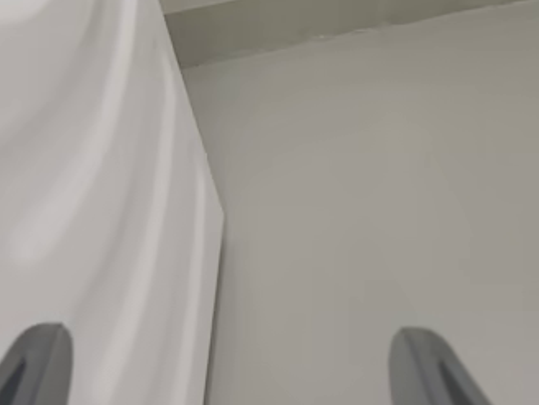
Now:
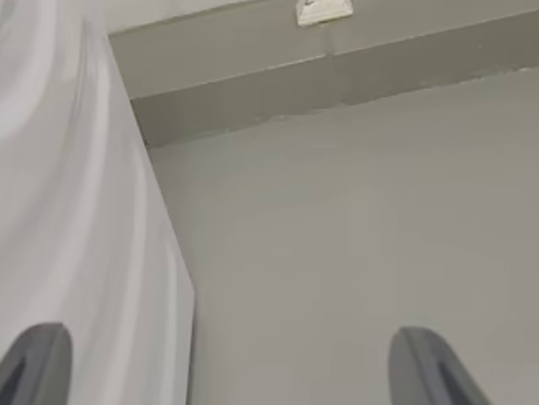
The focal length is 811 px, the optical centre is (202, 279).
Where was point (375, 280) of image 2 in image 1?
[416, 209]
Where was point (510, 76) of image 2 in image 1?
out of view
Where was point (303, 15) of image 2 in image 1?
out of view
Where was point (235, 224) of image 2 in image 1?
[268, 148]
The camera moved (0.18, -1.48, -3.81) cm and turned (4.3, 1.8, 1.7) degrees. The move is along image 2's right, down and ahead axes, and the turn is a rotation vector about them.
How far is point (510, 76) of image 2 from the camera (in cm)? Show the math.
In image 1: out of view, so can't triangulate
Depth ~ 99.2 cm
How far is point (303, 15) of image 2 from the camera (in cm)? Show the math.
In image 1: out of view, so can't triangulate
Depth ~ 108.8 cm
